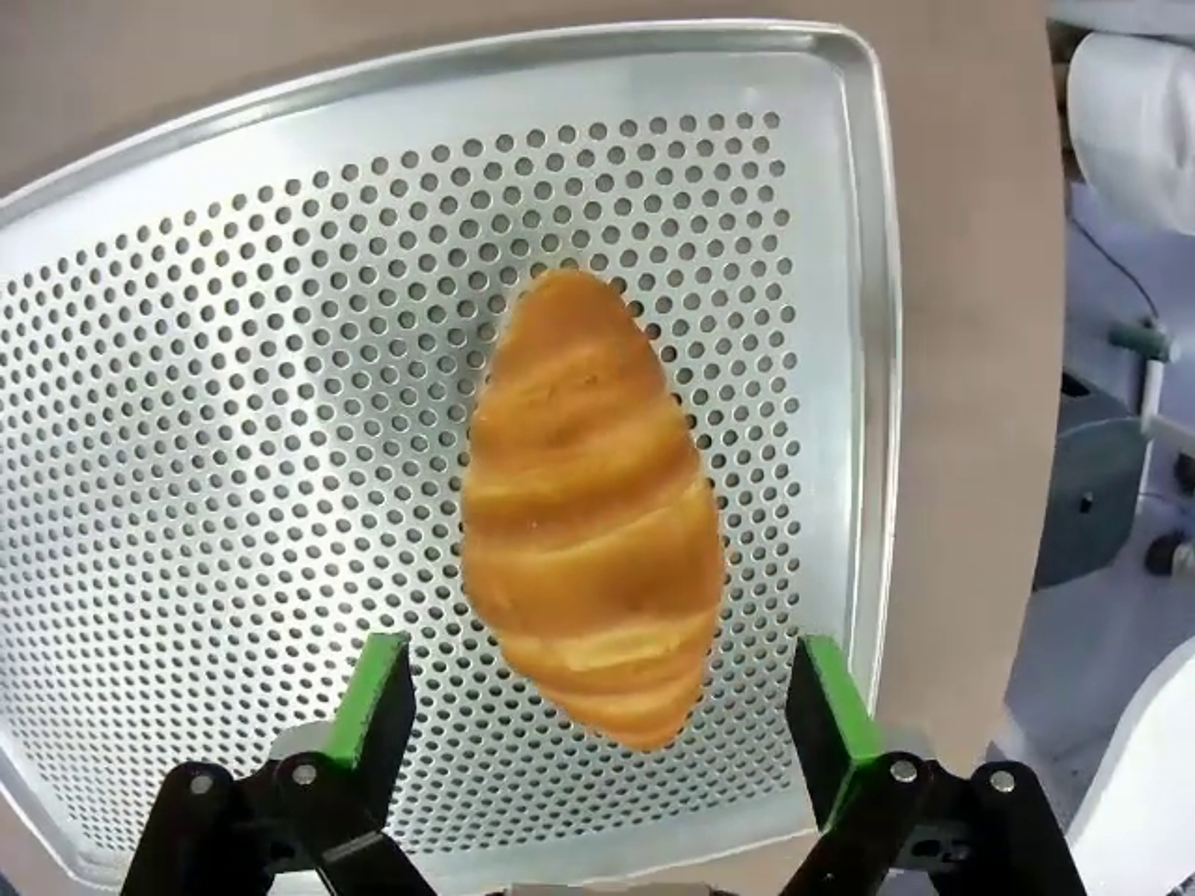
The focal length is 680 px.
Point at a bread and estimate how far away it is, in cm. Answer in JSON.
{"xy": [590, 532], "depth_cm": 15.4}
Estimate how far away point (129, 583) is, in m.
0.19
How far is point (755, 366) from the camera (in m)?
0.19
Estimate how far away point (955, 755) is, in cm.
27.5
